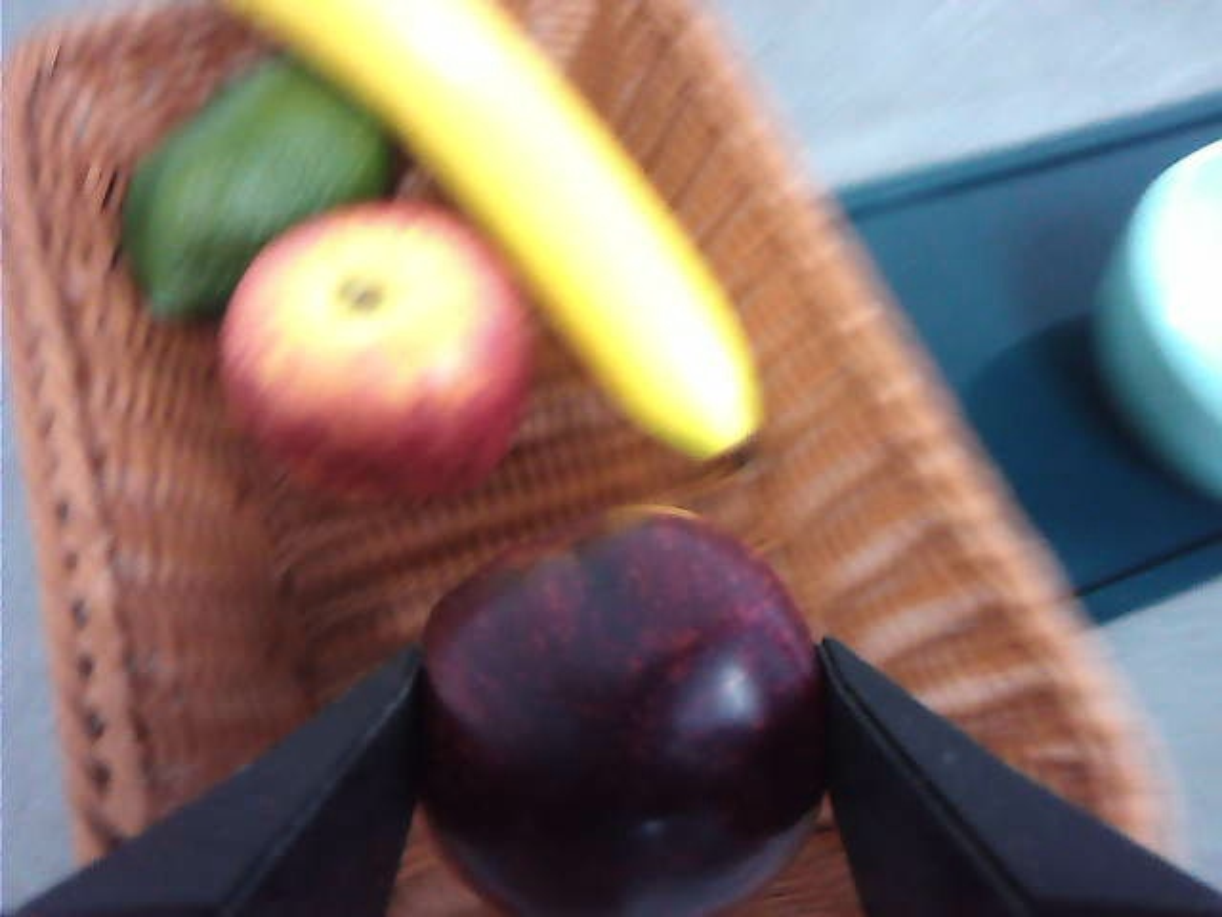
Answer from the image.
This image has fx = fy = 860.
Operator: so where's the plum relative to the camera? x, y, z please, in cm, axes x right, y down, z forward.
Robot: 0.0, 3.0, 9.3
Operator: where is the apple relative to the camera? answer as x, y, z in cm, using x right, y down, z forward.
Robot: -5.3, -2.4, 18.2
Operator: Where in 3D space is the banana, relative to the camera? Use the camera axes x right, y down, z forward and give the answer in cm.
Robot: -1.8, -6.3, 22.2
